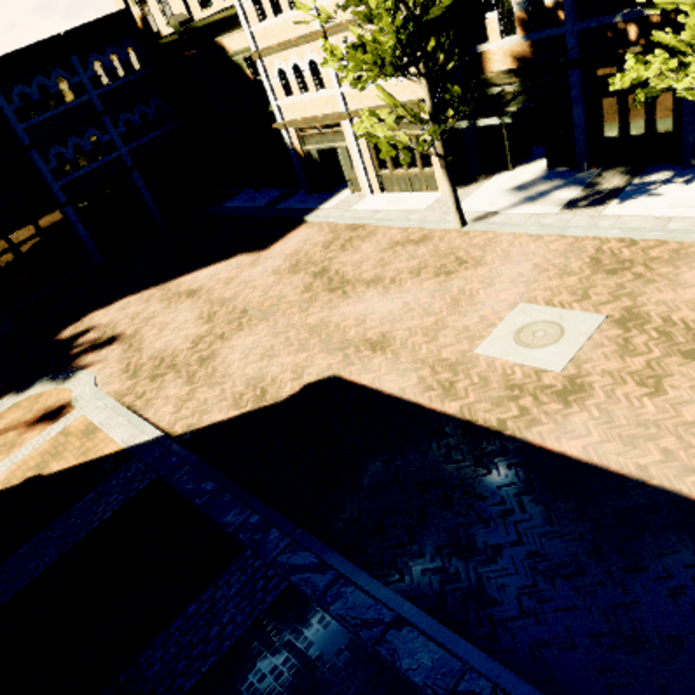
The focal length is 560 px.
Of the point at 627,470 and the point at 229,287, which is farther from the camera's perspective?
the point at 229,287

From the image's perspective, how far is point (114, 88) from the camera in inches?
1104

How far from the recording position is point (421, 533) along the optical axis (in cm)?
933

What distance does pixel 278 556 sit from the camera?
31.7ft

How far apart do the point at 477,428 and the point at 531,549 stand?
284 centimetres

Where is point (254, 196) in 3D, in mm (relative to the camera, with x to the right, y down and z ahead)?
(-4919, -7814, 29287)

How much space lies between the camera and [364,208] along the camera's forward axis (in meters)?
22.4

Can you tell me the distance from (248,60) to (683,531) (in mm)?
24486

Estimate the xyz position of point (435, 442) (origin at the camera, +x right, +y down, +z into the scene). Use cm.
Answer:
(171, 188, 1096)

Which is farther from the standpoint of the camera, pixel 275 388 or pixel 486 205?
pixel 486 205

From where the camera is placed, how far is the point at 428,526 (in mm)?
9405

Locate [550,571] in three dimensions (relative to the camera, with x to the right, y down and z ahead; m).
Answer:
(2.94, 3.27, 8.13)

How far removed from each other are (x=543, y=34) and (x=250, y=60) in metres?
13.1

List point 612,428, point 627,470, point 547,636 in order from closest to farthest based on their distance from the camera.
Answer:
point 547,636, point 627,470, point 612,428

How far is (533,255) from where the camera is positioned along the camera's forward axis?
1561cm

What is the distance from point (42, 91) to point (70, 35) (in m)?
2.95

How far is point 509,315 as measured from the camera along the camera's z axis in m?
13.7

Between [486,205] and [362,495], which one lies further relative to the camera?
[486,205]

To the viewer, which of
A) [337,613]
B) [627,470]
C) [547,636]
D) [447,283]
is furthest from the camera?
[447,283]

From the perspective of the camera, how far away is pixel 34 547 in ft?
38.9

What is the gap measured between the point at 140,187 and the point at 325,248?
1445 cm

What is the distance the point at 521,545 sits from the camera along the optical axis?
861cm

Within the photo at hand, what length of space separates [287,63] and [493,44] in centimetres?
825
